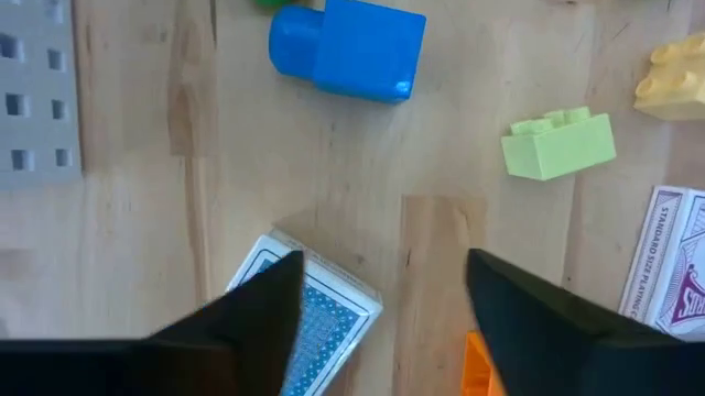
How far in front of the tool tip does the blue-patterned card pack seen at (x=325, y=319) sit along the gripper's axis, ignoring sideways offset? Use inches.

1.3 inches along the approach axis.

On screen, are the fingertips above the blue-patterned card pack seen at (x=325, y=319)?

Yes.

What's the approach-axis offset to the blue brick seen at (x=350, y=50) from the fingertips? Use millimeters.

About 48 millimeters, forward only.

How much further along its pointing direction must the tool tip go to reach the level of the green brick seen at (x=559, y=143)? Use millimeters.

Roughly 45 millimeters.

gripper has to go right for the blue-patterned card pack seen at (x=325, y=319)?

no

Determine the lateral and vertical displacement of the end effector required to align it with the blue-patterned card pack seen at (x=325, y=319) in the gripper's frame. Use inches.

You'd move 0.9 inches left and 1.9 inches down.

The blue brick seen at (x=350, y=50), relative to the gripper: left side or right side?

Hmm, left.

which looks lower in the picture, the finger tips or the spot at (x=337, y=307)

In the picture, the spot at (x=337, y=307) appears lower than the finger tips.

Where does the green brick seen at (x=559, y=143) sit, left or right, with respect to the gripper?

Right.

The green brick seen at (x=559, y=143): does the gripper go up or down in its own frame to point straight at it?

You'd move up.

